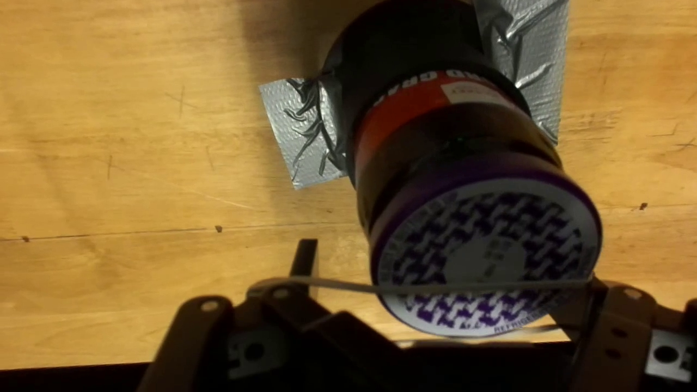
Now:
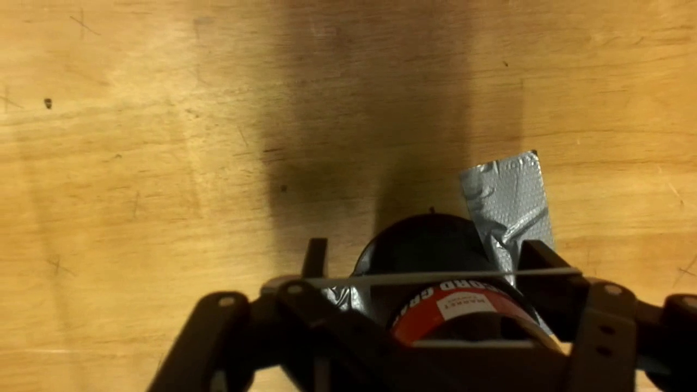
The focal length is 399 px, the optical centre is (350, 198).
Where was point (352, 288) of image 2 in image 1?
[320, 88]
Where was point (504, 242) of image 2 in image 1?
[507, 36]
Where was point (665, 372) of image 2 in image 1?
on the gripper
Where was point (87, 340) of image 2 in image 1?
[21, 138]
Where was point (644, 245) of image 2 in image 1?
[672, 49]
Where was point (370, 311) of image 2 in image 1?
[340, 115]
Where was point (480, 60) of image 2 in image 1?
out of view
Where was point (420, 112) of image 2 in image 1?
out of view
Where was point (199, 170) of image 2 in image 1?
out of view
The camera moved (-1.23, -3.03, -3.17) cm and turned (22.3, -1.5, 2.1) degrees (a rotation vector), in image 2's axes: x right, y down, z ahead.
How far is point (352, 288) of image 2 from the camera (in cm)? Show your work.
In image 1: (320, 88)
Lens distortion: small
Corrected for the turn = (320, 88) rotated by (-22.3, 1.5, -2.1) degrees = (330, 247)
Parallax in y = 247 - 288 = -41 px
Pixels from centre = 247 - 198 = 49 px
Depth = (focal length * move down - pixels from centre * move ahead) / parallax = (399 * (-3.03) - 49 * (-3.17)) / (-41) = (-1208.97 - (-155.33)) / (-41) = -1053.64 / (-41) = 25.7 cm
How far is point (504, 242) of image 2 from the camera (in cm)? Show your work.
In image 1: (507, 36)
Lens distortion: small
Corrected for the turn = (507, 36) rotated by (-22.3, 1.5, -2.1) degrees = (504, 193)
Parallax in y = 193 - 242 = -49 px
Pixels from centre = 193 - 198 = -5 px
Depth = (focal length * move down - pixels from centre * move ahead) / parallax = (399 * (-3.03) - (-5) * (-3.17)) / (-49) = (-1208.97 - 15.85) / (-49) = -1224.82 / (-49) = 25.0 cm
